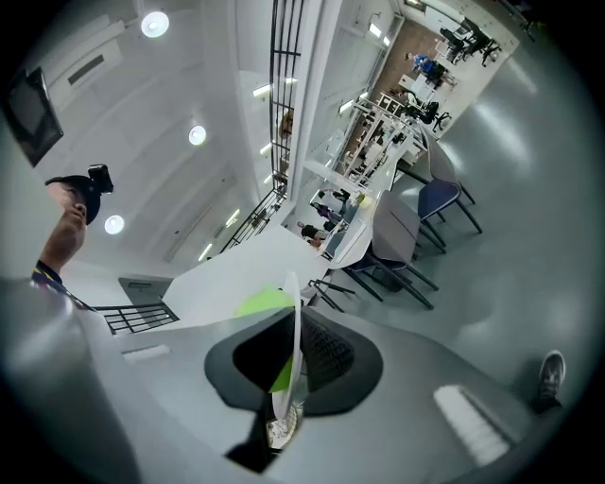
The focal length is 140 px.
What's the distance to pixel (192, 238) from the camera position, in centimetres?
Approximately 568.9 centimetres.

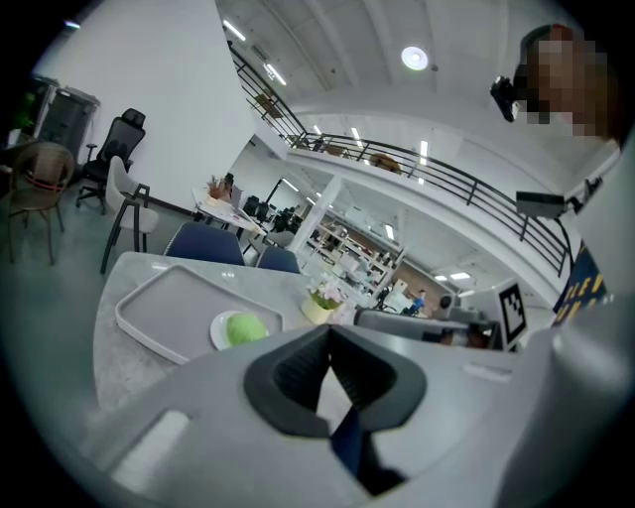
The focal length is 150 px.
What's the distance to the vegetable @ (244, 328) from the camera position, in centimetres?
Approximately 28.5 centimetres.

